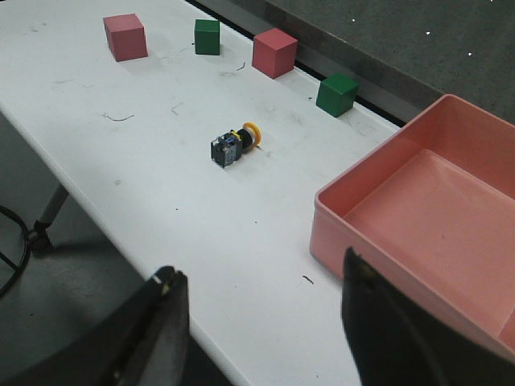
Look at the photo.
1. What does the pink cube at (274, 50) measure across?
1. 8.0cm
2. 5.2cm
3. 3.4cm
1
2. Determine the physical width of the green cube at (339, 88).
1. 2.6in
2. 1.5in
1
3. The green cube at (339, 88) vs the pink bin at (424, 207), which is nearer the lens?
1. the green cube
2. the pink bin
2
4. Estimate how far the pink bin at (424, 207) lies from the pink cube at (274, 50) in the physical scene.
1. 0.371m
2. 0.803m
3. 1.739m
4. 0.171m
1
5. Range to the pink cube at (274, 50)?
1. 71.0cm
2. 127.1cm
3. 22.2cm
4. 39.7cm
1
